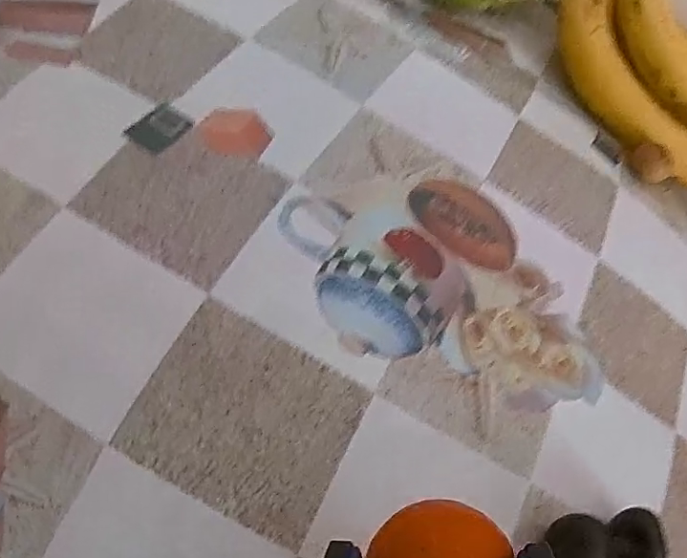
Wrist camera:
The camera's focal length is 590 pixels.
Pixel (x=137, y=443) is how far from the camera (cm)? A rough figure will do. Roughly 16 centimeters from the viewpoint.
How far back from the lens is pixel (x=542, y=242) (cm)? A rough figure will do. Roughly 26 centimeters from the viewpoint.
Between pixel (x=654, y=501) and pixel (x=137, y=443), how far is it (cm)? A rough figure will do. ~20 centimeters
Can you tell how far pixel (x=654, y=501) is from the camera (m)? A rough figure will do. Roughly 0.21 meters from the viewpoint.
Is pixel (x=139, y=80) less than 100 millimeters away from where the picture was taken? No
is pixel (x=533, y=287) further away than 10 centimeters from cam Yes
